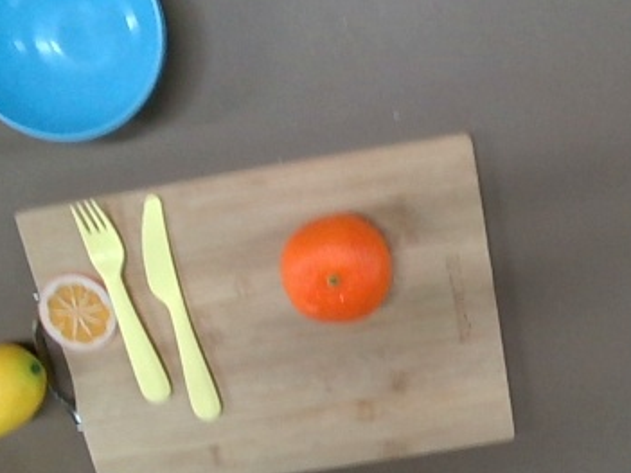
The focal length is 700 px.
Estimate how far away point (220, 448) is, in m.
0.547
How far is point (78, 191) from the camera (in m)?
0.509
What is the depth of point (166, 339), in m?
0.521
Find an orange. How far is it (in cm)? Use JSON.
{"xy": [340, 267], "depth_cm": 45.6}
